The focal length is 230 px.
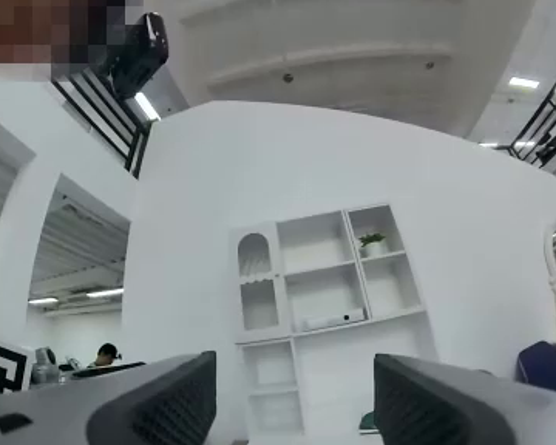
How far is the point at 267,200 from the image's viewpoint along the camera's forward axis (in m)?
1.753

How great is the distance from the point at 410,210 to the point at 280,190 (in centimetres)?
96.6

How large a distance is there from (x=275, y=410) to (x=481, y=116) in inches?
268.19

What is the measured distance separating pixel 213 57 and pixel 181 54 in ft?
2.191

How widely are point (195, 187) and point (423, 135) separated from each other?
2069 mm

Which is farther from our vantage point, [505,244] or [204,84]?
[204,84]

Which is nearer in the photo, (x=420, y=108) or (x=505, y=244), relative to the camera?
(x=505, y=244)

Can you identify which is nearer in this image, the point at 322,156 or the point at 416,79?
the point at 322,156

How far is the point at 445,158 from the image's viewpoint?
168.3 cm

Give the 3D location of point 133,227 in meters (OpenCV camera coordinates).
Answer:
(-1.291, 0.028, 1.918)

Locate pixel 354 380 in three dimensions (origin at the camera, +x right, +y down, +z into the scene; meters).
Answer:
(0.438, 0.911, 1.120)

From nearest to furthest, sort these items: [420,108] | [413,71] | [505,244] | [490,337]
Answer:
[490,337]
[505,244]
[413,71]
[420,108]

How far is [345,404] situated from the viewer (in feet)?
3.494

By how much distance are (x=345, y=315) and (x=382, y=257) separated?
1.247ft

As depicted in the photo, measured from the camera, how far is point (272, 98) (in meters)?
5.099

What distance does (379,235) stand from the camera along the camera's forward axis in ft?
4.263

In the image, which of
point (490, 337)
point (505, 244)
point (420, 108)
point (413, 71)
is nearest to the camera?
point (490, 337)

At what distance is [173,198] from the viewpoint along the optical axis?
6.416ft

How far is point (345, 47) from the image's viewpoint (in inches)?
165.99

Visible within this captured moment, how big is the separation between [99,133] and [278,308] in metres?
2.521

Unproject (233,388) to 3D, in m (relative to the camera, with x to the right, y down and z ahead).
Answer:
(-0.276, 0.983, 1.178)

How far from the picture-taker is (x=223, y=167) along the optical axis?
199.6cm

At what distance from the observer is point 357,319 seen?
3.463ft
